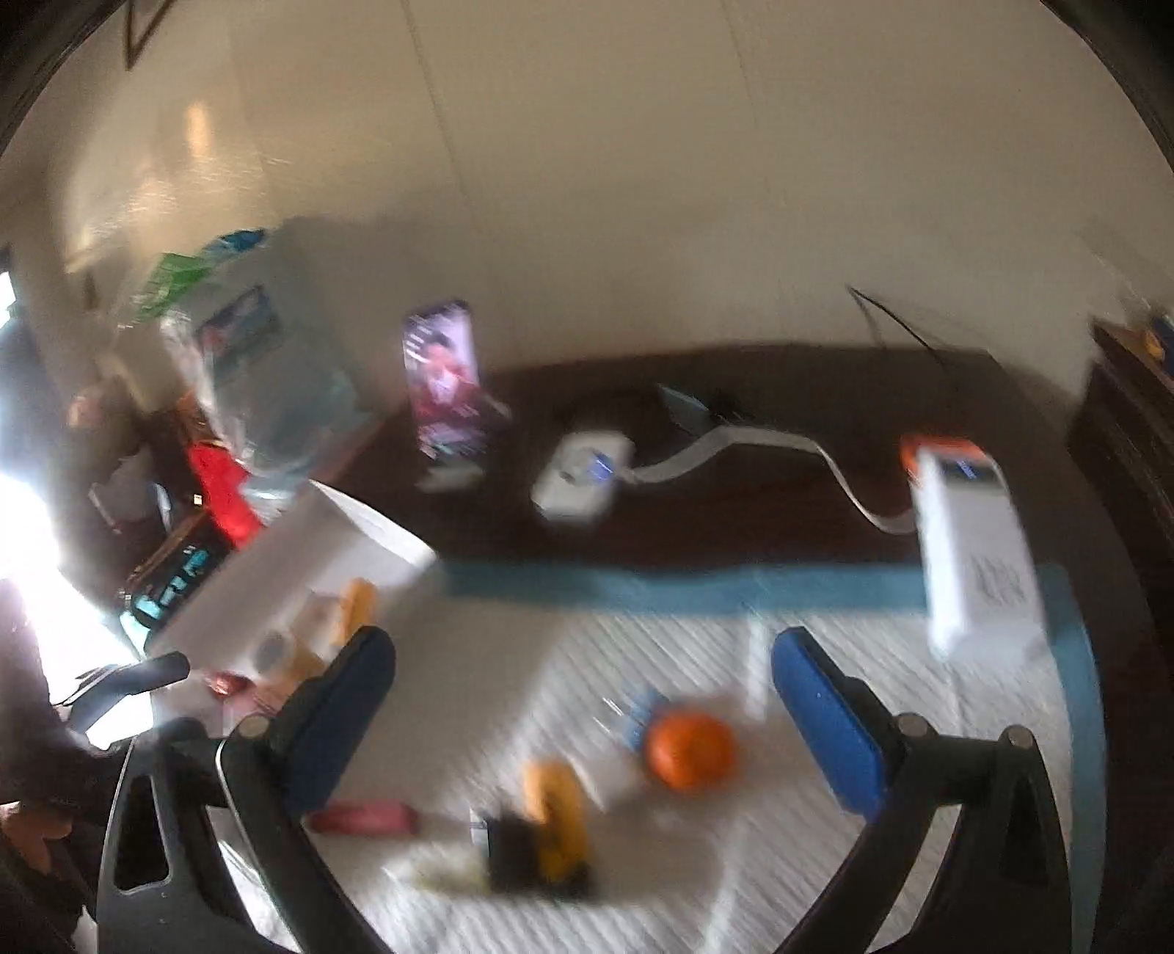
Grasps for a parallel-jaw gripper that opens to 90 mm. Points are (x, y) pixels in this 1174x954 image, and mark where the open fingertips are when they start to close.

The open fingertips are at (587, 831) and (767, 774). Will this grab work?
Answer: No

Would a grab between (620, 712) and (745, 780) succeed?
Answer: Yes

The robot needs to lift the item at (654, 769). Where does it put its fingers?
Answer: [[574, 795], [740, 725]]

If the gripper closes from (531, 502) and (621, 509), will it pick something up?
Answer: Yes

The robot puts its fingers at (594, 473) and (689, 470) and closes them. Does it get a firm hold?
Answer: No

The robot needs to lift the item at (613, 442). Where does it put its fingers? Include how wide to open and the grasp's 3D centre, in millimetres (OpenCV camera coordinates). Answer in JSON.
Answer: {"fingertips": [[532, 498], [628, 500]], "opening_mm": 85, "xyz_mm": [-4, 4, 368]}

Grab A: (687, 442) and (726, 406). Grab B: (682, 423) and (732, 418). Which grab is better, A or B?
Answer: A

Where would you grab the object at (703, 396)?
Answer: [[667, 426], [747, 415]]

